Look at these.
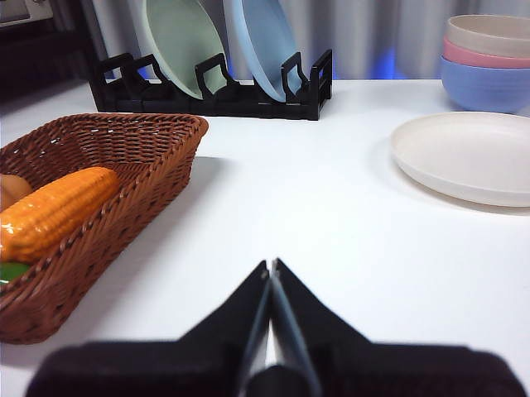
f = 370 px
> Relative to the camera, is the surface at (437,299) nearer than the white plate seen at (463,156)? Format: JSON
{"result": true}
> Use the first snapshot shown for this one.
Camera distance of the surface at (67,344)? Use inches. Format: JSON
{"result_in": 9.7}
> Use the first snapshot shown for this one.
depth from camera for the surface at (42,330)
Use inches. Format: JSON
{"result_in": 9.6}
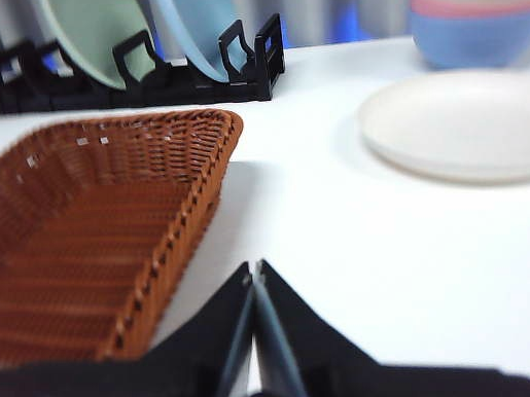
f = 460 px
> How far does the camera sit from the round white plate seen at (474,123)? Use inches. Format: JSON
{"result_in": 17.1}
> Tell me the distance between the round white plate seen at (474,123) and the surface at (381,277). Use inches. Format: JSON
{"result_in": 8.8}
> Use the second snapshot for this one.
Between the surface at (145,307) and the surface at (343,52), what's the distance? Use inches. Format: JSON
{"result_in": 22.7}
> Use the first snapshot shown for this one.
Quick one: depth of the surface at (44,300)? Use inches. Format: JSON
{"result_in": 9.1}
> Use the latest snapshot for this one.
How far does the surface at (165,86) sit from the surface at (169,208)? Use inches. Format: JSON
{"result_in": 11.3}
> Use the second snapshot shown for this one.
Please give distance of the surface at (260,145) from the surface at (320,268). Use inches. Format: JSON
{"result_in": 7.9}
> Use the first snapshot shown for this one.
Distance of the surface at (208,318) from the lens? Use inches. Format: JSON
{"result_in": 3.5}
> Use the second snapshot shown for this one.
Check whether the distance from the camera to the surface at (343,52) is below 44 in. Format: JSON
{"result": true}
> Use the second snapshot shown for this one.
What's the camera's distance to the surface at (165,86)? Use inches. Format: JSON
{"result_in": 24.3}
